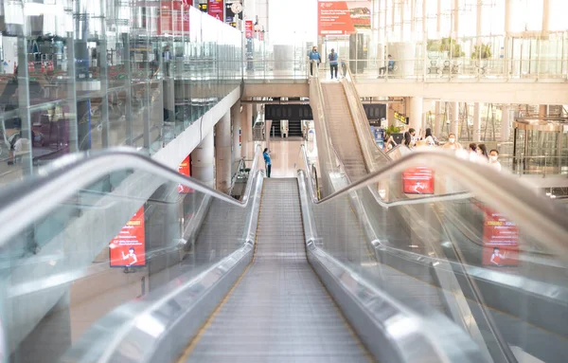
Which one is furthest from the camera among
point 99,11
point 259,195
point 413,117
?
point 413,117

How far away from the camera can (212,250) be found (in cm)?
749

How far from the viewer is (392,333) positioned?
3.69 m

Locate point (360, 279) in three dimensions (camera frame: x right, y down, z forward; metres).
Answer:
(0.57, 0.74, 5.49)

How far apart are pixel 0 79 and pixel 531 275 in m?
3.70

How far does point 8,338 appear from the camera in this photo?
2.06 meters

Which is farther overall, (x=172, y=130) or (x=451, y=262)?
(x=172, y=130)

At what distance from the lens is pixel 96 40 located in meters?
6.99

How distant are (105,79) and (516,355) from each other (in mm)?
5716

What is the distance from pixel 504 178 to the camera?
2258mm

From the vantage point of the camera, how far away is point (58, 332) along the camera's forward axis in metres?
2.44

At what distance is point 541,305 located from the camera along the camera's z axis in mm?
2301

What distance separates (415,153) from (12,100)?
293 cm

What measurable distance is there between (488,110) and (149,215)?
3543cm

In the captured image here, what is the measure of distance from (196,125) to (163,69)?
3764 millimetres

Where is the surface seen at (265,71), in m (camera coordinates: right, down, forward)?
(-0.76, -4.55, 30.19)

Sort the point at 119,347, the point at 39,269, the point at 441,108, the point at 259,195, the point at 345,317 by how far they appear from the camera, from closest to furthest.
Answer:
the point at 39,269 → the point at 119,347 → the point at 345,317 → the point at 259,195 → the point at 441,108

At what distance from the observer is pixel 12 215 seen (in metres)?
1.82

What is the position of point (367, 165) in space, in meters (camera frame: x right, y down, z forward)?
(2.22, -0.43, 19.31)

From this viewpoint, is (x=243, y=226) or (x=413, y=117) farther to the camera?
(x=413, y=117)

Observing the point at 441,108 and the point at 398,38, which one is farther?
the point at 441,108

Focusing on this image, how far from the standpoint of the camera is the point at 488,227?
9.23ft

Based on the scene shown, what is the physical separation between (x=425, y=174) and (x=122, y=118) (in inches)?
187
